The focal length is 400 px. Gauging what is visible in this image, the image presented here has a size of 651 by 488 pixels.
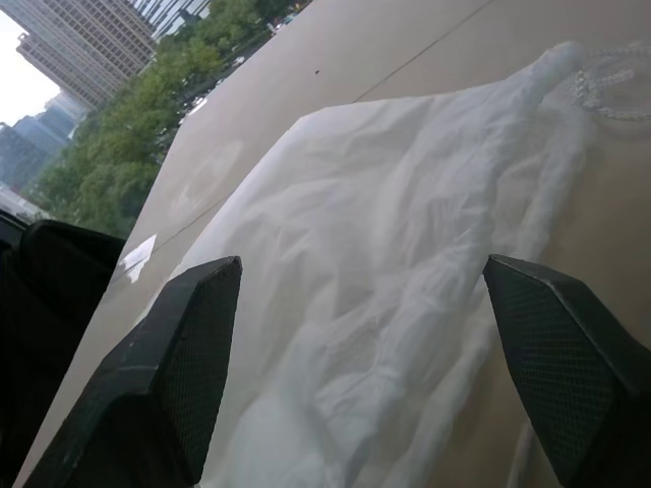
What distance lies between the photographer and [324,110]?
0.837 ft

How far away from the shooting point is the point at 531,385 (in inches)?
3.04

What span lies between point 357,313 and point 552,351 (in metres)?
0.062

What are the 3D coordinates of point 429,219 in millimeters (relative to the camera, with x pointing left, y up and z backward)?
(-33, 8, -127)

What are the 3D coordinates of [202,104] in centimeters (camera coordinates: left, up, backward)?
(22.8, 26.2, -74.7)

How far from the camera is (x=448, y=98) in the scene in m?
0.196

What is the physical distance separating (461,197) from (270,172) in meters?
0.151

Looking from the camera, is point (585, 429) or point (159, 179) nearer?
point (585, 429)

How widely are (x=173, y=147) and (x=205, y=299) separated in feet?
2.355

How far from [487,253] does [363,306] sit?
0.135ft

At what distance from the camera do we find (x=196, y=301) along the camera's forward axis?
72mm

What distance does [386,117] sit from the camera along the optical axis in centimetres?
21.3

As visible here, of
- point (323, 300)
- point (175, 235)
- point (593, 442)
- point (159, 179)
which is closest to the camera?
point (593, 442)

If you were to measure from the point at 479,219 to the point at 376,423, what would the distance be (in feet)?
0.193

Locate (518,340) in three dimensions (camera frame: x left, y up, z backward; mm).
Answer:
(-40, -20, -82)

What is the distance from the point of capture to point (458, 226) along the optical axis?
0.367 feet

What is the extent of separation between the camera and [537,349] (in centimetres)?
7.5

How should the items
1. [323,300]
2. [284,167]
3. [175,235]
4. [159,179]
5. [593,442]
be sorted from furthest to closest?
[159,179] → [175,235] → [284,167] → [323,300] → [593,442]

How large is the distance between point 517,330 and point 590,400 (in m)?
0.022

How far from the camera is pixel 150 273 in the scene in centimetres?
38.4

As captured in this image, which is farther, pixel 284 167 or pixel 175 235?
pixel 175 235

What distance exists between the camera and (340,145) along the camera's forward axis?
0.729 ft

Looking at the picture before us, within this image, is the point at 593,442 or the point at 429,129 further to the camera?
the point at 429,129
